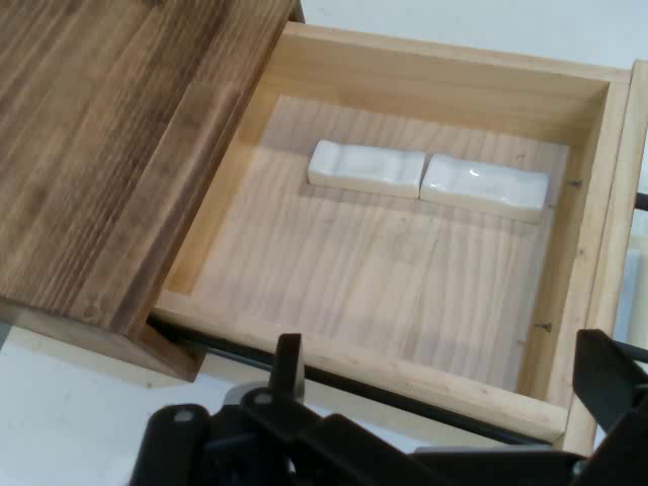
Who's farther from the camera here, pixel [410, 330] or pixel [124, 320]? -> pixel [410, 330]
If you measured straight from the open drawer @ [405, 375] to pixel [628, 56] with a ruler, what would you get? -> 17.2 inches
Can you tell how far the open drawer @ [405, 375] is from the camera? -> 15.9 inches
Relative to the camera, is pixel [628, 56] nearer than pixel [192, 171]? Yes or no? -> no
